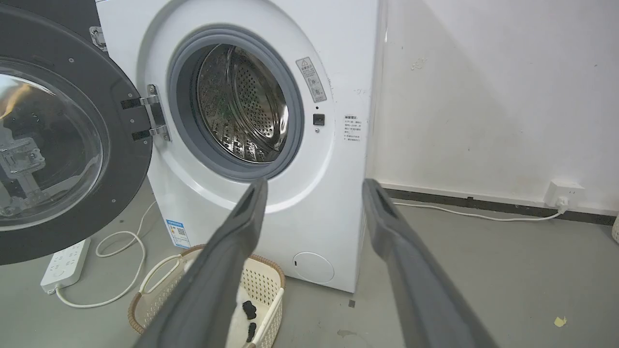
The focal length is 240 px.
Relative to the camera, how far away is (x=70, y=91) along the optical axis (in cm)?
41.3

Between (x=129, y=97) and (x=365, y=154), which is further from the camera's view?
(x=129, y=97)

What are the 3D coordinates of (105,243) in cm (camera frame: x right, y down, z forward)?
(-76.4, 27.2, 86.8)

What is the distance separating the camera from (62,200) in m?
0.41

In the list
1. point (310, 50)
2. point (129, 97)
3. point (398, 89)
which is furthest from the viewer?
point (398, 89)

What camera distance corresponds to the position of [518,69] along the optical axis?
725 mm

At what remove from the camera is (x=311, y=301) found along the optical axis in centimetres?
64.0

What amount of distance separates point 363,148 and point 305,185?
0.16 metres

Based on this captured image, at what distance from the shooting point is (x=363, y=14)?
1.143ft

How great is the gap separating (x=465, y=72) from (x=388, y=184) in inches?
19.56

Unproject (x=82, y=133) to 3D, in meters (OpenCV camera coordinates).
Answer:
(-0.407, -0.067, 0.413)

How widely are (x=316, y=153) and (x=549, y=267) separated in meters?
0.81

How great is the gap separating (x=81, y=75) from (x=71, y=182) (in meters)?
0.21

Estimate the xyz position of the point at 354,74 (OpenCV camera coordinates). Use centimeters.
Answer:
(7.5, -15.8, 38.8)

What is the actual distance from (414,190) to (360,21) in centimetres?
81.8

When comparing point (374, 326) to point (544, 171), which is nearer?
point (374, 326)

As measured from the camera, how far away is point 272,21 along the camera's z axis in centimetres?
41.0

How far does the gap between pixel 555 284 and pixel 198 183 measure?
1.04m

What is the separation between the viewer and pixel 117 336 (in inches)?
21.97

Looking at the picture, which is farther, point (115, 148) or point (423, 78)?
point (423, 78)

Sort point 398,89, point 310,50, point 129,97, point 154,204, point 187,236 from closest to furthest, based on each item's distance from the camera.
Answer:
1. point 310,50
2. point 129,97
3. point 187,236
4. point 398,89
5. point 154,204

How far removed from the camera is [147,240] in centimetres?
86.7

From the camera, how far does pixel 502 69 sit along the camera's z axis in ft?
2.42
